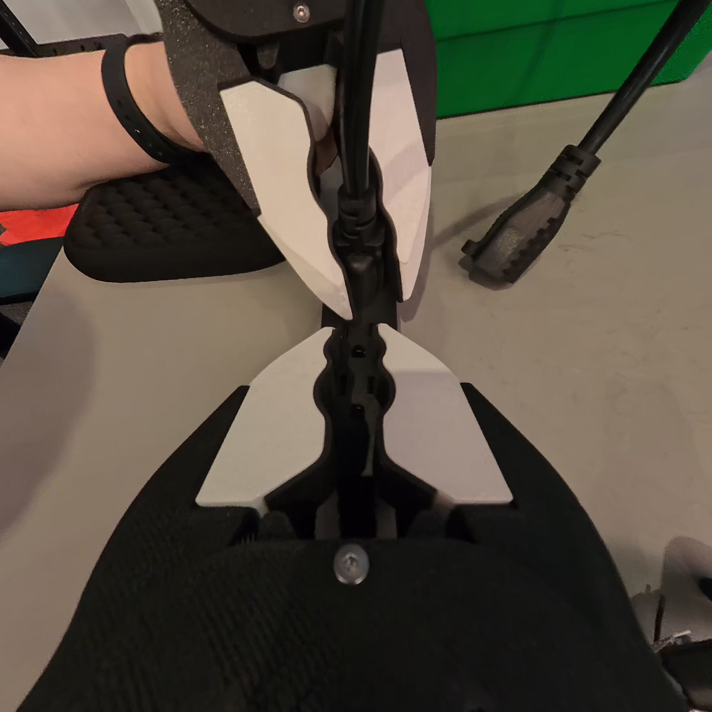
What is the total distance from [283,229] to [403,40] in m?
0.08

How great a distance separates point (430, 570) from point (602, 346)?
0.16 m

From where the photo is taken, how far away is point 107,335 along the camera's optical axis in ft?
0.64

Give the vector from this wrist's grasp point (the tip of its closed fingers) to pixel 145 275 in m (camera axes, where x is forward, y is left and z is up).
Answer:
(0.058, 0.142, 0.048)

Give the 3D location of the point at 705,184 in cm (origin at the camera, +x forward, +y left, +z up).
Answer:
(19.0, -22.2, 10.9)

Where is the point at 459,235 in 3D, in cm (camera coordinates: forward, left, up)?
(19.5, -6.8, 7.9)

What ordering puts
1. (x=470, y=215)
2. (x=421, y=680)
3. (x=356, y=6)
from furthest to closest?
(x=470, y=215) > (x=356, y=6) > (x=421, y=680)

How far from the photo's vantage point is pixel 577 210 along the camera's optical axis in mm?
193

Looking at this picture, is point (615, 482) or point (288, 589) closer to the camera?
point (288, 589)

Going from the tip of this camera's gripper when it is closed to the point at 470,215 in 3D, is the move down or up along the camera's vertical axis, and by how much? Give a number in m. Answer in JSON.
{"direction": "up", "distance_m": 0.088}

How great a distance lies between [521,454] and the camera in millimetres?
74

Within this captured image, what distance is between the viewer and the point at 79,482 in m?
0.16

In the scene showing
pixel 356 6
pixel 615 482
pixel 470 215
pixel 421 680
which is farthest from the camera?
pixel 470 215

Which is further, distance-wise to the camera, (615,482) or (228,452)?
(615,482)

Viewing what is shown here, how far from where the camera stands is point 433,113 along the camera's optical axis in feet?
0.39

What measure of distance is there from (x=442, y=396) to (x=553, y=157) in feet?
0.75

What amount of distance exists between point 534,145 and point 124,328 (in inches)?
12.42

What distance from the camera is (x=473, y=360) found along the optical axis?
0.525 ft

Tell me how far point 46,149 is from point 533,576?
0.34 metres

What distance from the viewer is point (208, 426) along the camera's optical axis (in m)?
0.08

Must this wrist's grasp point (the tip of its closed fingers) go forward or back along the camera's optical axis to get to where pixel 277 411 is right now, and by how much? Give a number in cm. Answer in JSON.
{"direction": "back", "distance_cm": 5.8}

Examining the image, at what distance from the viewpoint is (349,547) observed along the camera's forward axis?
0.05 m

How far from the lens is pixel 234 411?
0.09 meters

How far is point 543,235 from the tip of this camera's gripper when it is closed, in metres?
0.11

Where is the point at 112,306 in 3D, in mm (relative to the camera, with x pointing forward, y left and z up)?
(203, 165, 34)

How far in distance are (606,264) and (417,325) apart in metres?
0.12

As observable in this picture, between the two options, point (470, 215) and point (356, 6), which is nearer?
point (356, 6)
